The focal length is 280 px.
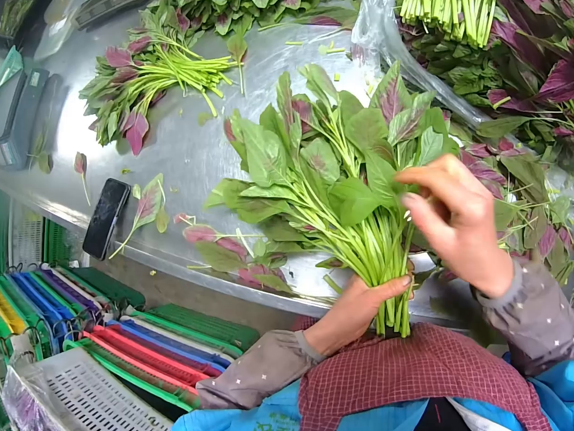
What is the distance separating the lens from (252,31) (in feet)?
1.589

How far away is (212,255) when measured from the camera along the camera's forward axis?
1.565ft

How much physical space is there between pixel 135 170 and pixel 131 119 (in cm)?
10.5

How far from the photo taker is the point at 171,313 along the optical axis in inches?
46.63

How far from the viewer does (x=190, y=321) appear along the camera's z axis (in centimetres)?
116.2

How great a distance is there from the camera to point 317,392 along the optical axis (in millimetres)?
227

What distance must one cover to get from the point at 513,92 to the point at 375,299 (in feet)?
1.188

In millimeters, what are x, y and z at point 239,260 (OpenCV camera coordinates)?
(-79, 75, 465)

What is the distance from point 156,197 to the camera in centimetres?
50.1

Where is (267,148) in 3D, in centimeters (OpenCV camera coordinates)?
(-2.1, -6.8, 28.2)

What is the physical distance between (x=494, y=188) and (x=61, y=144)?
1.219 metres

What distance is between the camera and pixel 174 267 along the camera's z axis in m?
0.461

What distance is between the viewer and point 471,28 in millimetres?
233

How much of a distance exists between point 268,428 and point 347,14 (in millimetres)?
646

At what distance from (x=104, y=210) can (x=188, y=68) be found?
0.330 metres

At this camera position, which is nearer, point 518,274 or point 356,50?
point 518,274

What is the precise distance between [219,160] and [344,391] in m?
0.407

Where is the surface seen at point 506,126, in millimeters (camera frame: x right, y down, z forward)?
(335, -140, 324)

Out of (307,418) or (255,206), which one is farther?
(255,206)

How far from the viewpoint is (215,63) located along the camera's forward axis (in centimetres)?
47.2
